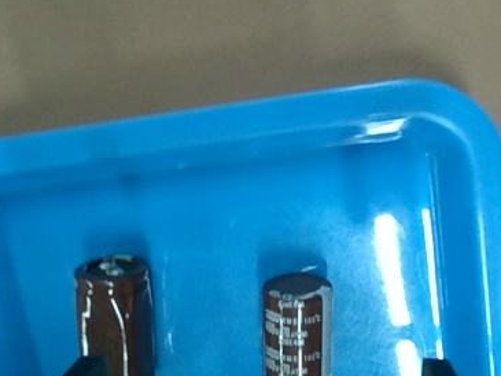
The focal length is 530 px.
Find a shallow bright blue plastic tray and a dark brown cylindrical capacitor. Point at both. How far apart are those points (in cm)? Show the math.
Shallow bright blue plastic tray: pixel (368, 185), depth ≈ 22.7 cm
Dark brown cylindrical capacitor: pixel (115, 299), depth ≈ 21.6 cm
Gap in the image plane ≈ 11.4 cm
Depth gap = 22.7 - 21.6 = 1.1 cm
Straight-line distance = sqrt(gap in the image plane^2 + depth gap^2) = sqrt(11.4^2 + 1.1^2) = 11.5 cm
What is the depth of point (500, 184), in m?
0.194
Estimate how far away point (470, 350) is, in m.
0.221
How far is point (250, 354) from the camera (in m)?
0.247
